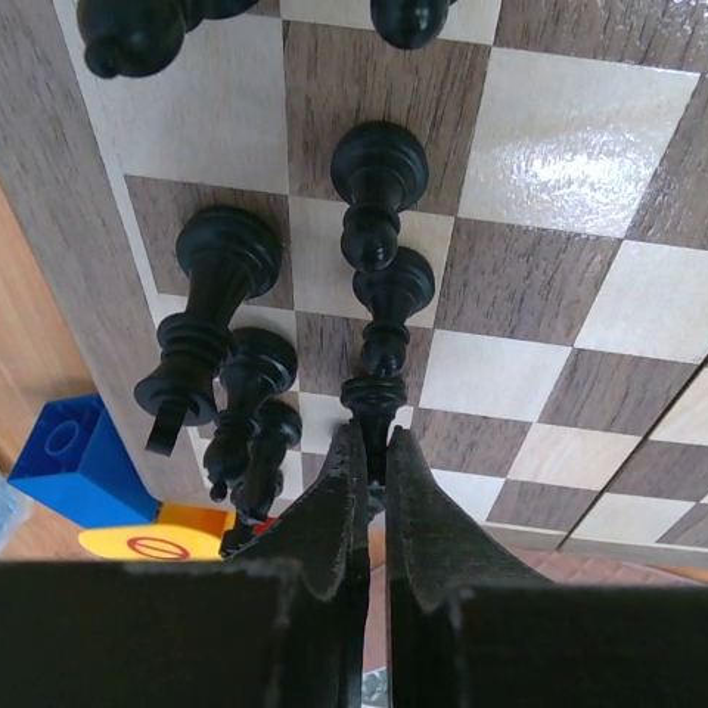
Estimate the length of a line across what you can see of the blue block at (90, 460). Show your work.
Physical size ≈ 4.5 cm
Edge pixels: (34, 429), (148, 494)
Size in the image = sqrt((148 - 34)^2 + (494 - 429)^2) = 131 px
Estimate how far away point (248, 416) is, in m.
0.136
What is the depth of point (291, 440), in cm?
16.9
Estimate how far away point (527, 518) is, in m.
0.204
